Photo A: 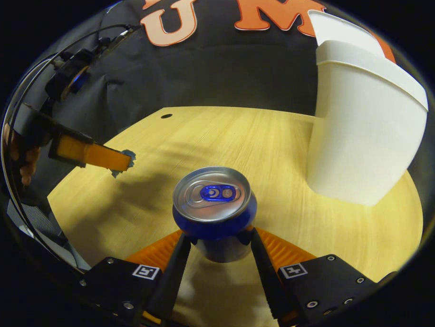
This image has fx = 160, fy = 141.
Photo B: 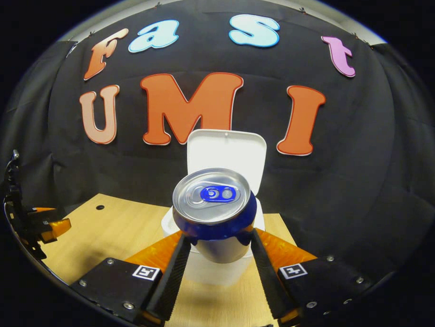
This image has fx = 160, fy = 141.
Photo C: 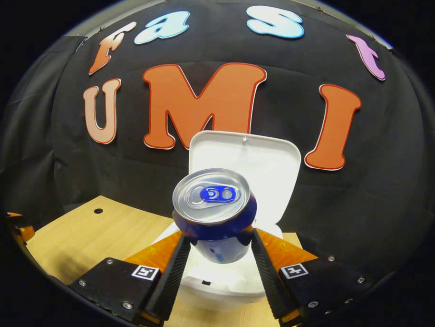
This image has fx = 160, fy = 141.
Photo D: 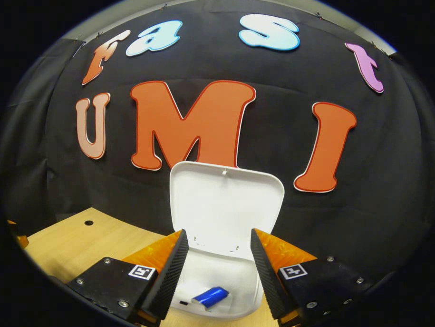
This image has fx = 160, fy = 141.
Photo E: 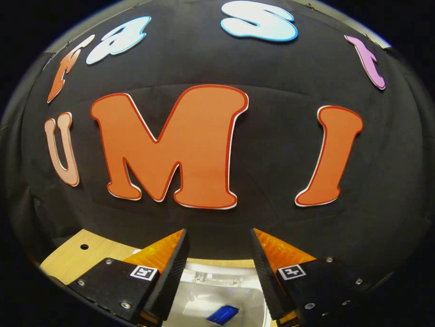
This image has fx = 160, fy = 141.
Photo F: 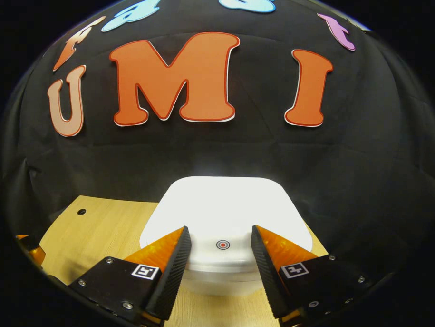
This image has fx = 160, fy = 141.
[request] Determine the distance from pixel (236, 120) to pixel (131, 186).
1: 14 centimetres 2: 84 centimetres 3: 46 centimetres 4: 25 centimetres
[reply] 3: 46 centimetres
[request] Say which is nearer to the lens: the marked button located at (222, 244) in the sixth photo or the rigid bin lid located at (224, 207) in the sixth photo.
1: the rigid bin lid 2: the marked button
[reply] 2: the marked button
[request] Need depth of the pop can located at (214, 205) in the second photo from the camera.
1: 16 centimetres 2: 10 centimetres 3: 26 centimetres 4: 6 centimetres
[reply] 2: 10 centimetres
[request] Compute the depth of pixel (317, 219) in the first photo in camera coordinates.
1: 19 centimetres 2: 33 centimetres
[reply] 1: 19 centimetres
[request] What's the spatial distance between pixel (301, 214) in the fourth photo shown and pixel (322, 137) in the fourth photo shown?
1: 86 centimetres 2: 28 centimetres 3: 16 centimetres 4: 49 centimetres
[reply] 2: 28 centimetres
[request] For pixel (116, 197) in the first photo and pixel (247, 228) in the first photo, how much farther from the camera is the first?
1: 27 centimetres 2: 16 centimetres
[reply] 2: 16 centimetres
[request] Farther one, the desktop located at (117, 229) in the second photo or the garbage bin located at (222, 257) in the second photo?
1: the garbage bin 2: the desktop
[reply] 2: the desktop
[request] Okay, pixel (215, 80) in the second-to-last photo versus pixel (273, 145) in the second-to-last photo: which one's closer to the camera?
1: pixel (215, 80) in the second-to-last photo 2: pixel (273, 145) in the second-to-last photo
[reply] 1: pixel (215, 80) in the second-to-last photo
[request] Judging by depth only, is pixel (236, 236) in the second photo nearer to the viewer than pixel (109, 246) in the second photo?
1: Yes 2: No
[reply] 1: Yes
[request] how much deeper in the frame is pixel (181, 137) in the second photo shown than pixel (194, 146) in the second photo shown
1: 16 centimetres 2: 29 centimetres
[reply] 1: 16 centimetres
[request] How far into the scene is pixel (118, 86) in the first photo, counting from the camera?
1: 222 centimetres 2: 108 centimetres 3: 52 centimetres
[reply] 3: 52 centimetres
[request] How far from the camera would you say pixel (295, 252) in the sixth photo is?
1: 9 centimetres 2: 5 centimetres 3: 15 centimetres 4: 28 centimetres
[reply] 1: 9 centimetres
